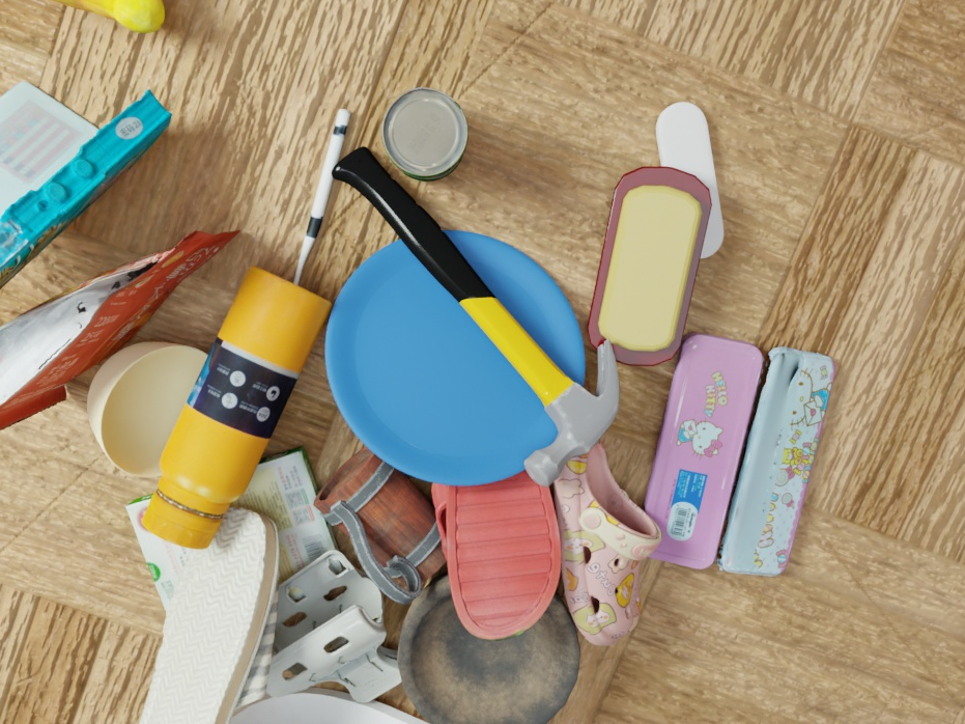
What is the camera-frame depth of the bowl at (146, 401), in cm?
81.8
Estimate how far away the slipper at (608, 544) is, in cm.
83.3
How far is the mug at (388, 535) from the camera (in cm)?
82.6
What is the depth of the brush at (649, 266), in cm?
82.0
